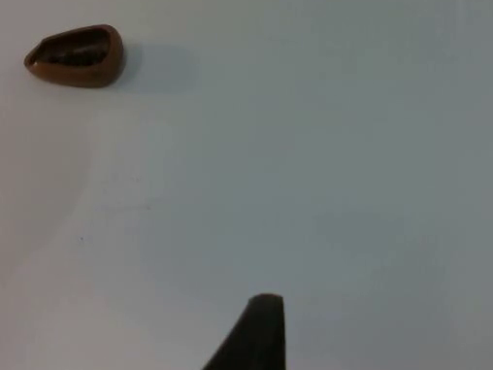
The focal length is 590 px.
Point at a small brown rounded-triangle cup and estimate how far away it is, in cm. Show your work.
Position in the image: (82, 57)
Opposite edges: (26, 56), (122, 56)
Size in the image = 122 - 26 = 96 px
Actual size ≈ 9.5 cm
Depth = focal length × actual size / size in the image = 590 × 9.5 / 96 = 58.4 cm
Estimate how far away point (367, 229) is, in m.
0.463
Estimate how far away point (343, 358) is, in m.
0.397
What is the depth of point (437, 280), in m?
0.433
